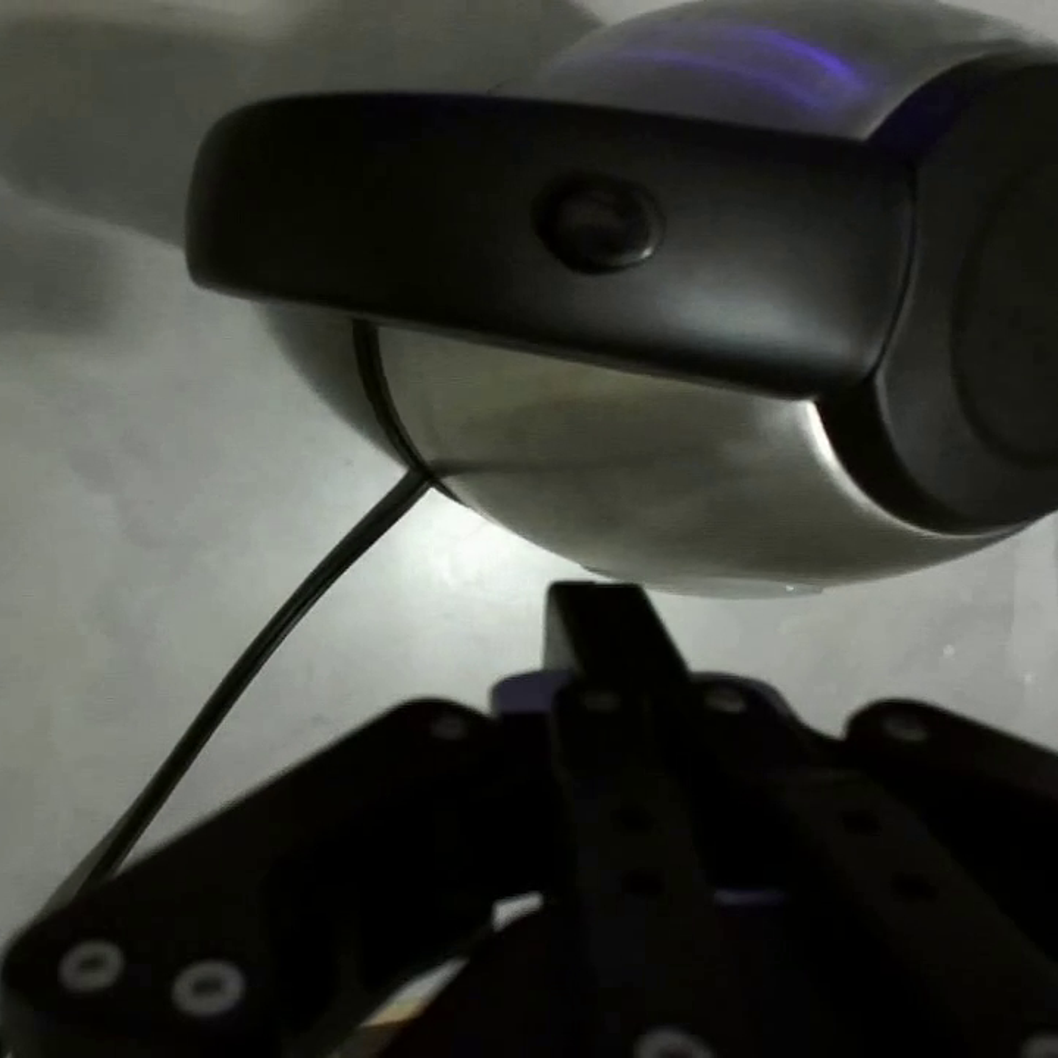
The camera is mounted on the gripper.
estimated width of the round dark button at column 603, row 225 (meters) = 0.019
